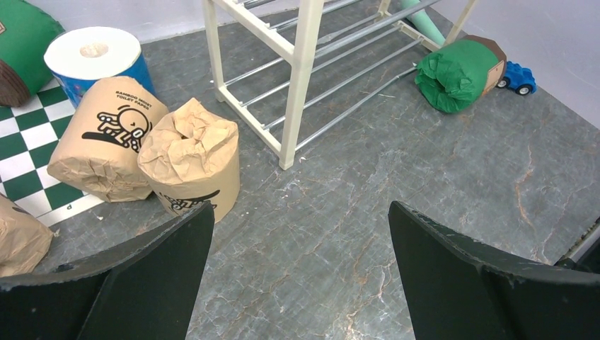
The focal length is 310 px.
1. Which of the mint-green tube or the blue toy car would a wiper moving upward from the image's bottom border reach sooner?
a: the blue toy car b: the mint-green tube
a
2. Suppose the tan roll located at <119, 111> and the blue toy car were shifted, keeping their distances from the camera, so it looked straight through both. Which would be at the back, the tan roll located at <119, 111> or the blue toy car?
a: the blue toy car b: the tan roll
a
3. From the camera's view, is it untrue that the tan roll located at <119, 111> is not to the left of the mint-green tube?
a: yes b: no
a
4. Which half, bottom or top, does the mint-green tube occupy after the frame is given a three-quarter turn clockwise?
a: bottom b: top
b
5. Does the blue toy car fall inside the left half of the frame?
a: no b: yes
a
6. Say the blue toy car is blown rightward. Does it drift toward the middle or the edge of the image?
a: the edge b: the middle
a
